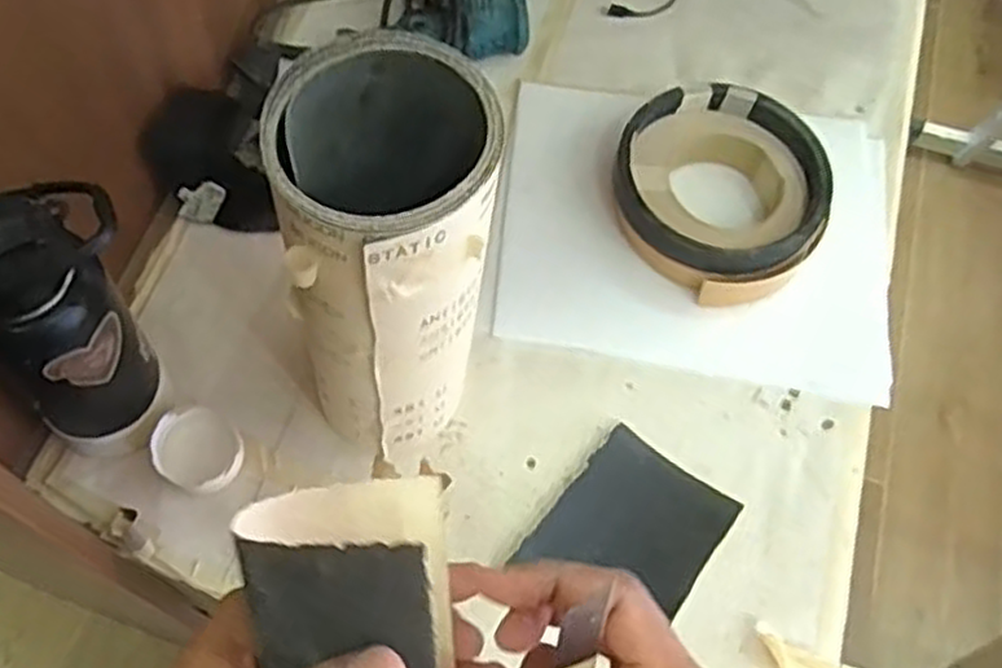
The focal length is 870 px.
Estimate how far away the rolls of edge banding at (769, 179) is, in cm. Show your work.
Endpoints: (721, 82), (721, 307)
Physical span ≈ 19.0 cm
Apparent span = 307 − 82 = 225 px
Distance = focal length × physical span / apparent span = 870 × 19.0 / 225 = 73.5 cm
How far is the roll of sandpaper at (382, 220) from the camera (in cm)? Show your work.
Endpoints: (382, 29), (382, 463)
Physical span ≈ 27.4 cm
Apparent span = 463 − 29 = 434 px
Distance = focal length × physical span / apparent span = 870 × 27.4 / 434 = 54.9 cm
